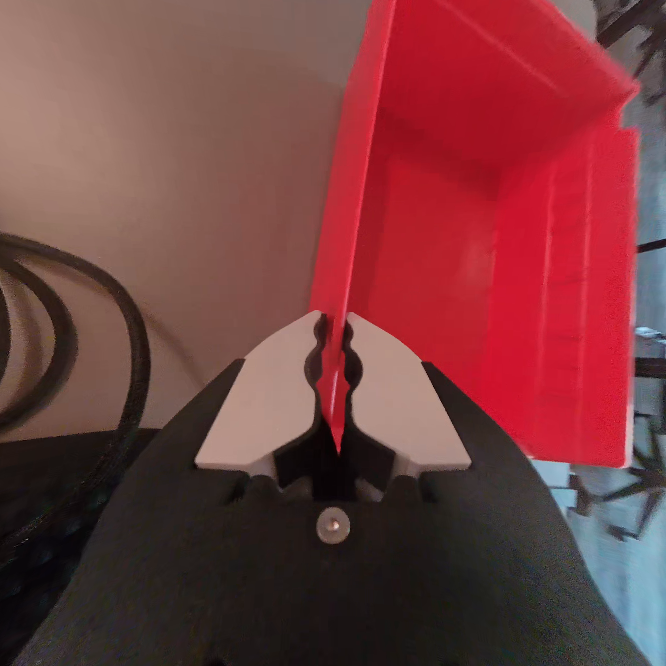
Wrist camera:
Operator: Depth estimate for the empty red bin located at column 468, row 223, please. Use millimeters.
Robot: It's 277 mm away.
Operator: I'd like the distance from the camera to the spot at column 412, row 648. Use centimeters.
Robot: The depth is 3.8 cm.
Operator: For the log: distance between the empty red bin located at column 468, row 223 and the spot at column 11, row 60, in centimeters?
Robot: 34.1 cm
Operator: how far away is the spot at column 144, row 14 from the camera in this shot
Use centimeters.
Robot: About 18.3 cm from the camera.
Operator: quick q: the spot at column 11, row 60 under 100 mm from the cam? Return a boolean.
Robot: False
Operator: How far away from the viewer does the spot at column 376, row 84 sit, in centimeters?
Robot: About 12.7 cm from the camera.
